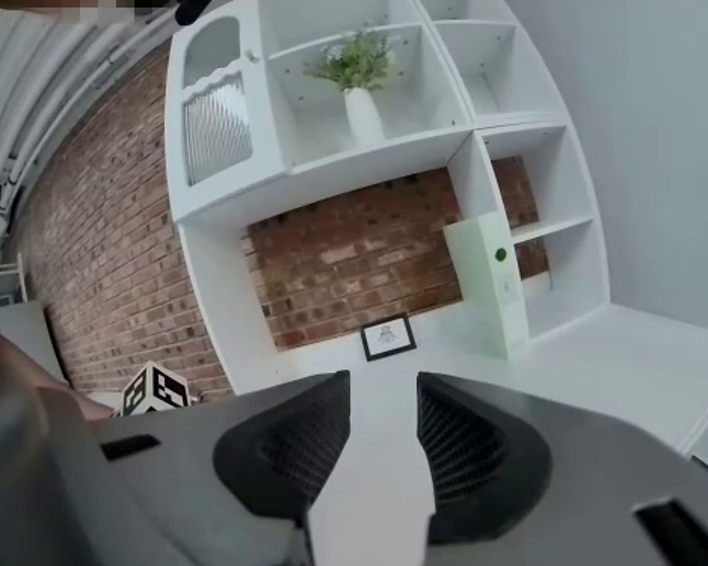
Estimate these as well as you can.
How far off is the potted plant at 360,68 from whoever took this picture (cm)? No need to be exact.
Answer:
40 cm
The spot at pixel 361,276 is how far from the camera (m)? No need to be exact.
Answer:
0.79 m
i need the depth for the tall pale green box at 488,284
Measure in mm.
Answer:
442 mm
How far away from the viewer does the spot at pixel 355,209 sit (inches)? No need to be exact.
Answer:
30 in
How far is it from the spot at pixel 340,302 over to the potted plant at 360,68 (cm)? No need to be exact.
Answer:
70 cm
